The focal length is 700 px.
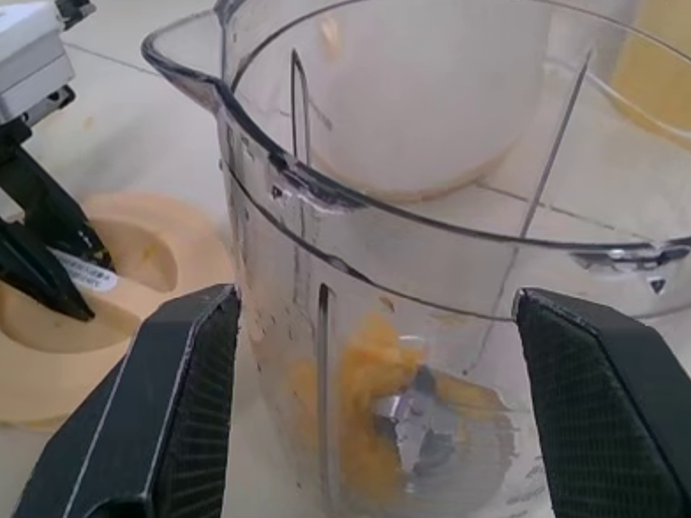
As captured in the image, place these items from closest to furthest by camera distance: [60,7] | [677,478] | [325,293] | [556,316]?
[677,478], [556,316], [325,293], [60,7]

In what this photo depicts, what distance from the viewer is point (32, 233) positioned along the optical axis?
295 mm

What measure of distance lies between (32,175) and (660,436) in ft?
0.909

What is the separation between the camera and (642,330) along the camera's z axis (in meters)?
0.078

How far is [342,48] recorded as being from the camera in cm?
22.1

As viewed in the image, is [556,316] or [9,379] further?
[9,379]

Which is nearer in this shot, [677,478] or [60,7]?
[677,478]

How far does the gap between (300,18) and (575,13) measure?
0.080m

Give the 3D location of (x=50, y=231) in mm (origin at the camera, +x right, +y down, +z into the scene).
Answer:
(-128, -12, 297)

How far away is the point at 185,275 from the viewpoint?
314mm

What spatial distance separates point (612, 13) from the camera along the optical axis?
0.203 metres

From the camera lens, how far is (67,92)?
0.835 feet

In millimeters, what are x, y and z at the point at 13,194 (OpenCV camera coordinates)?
(-140, -27, 288)

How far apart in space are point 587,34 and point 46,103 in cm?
18.1

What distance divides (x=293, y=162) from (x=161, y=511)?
0.243 feet

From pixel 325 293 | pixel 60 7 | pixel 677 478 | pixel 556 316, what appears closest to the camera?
pixel 677 478

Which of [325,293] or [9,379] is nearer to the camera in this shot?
[325,293]

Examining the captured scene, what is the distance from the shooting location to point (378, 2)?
21.5 centimetres

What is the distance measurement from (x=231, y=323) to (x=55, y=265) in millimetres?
212

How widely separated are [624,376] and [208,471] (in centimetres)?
4.4

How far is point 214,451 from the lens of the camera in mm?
76

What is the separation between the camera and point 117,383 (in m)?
0.069

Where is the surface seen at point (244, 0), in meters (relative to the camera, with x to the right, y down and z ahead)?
(-0.025, -0.064, 0.175)
